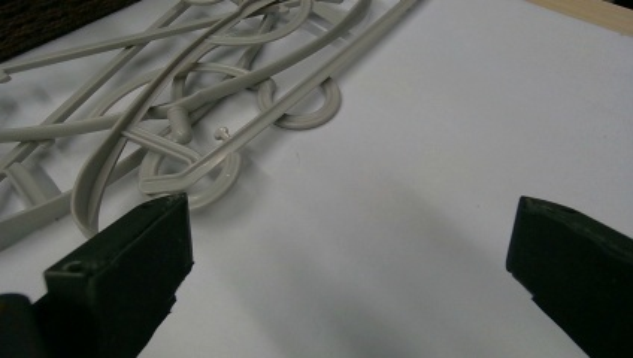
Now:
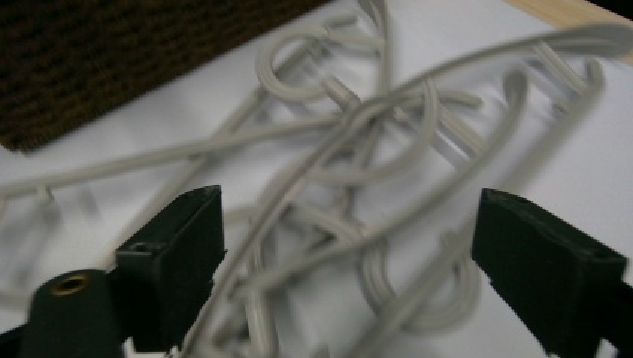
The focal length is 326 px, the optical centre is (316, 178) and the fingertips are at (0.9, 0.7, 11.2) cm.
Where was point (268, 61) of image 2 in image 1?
out of view
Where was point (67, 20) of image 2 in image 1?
out of view
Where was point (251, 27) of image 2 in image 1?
out of view
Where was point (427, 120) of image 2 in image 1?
[300, 6]
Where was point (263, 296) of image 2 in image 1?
[180, 108]
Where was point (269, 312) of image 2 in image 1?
[185, 116]
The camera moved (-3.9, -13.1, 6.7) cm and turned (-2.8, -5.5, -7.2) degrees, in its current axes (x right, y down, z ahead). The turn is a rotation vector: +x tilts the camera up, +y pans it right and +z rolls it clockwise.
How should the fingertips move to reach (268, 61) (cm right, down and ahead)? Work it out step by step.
Same point in image 1: out of view, so can't triangulate
Depth ≈ 25.0 cm
Right of the camera ≈ -3.6 cm
Down from the camera ≈ -9.1 cm
Offset = (right, down, depth) − fingertips = (-3.6, -9.1, 25.0) − (0.9, 0.7, 11.2) = (-4.5, -9.8, 13.8) cm
Is that point where the fingertips would close? no
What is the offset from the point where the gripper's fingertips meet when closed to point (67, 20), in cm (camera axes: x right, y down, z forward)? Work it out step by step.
Same point in image 1: out of view, so can't triangulate
Depth ≈ 20.5 cm
Right of the camera ≈ -15.8 cm
Down from the camera ≈ -10.1 cm
Offset = (right, down, depth) − fingertips = (-15.8, -10.1, 20.5) − (0.9, 0.7, 11.2) = (-16.7, -10.8, 9.3) cm
Is that point where the fingertips would close? no
